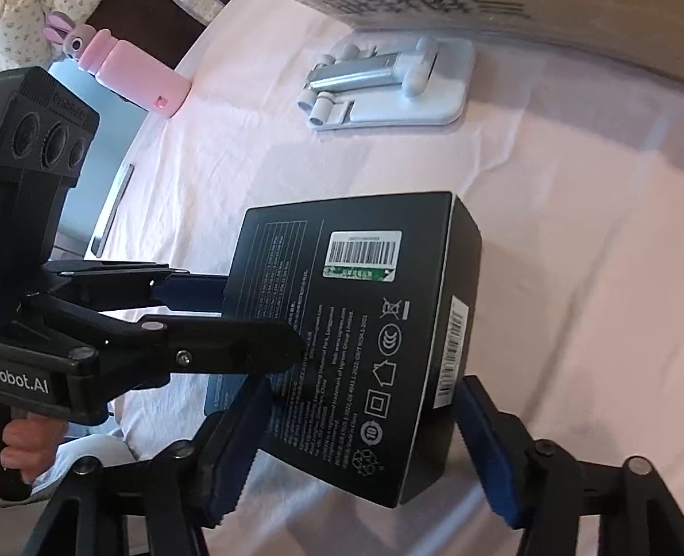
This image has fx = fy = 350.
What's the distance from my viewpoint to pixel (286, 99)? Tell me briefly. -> Looking through the camera, pixel (286, 99) is about 24.6 cm away.
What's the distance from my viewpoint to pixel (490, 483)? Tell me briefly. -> Looking through the camera, pixel (490, 483) is about 7.6 cm away.
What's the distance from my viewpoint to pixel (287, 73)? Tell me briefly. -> Looking through the camera, pixel (287, 73) is about 25.9 cm away.
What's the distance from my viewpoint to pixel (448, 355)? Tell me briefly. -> Looking through the camera, pixel (448, 355) is about 10.6 cm away.
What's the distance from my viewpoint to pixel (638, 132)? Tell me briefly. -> Looking through the camera, pixel (638, 132) is about 10.1 cm away.
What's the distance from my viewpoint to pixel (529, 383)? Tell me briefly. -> Looking through the camera, pixel (529, 383) is about 10.9 cm away.
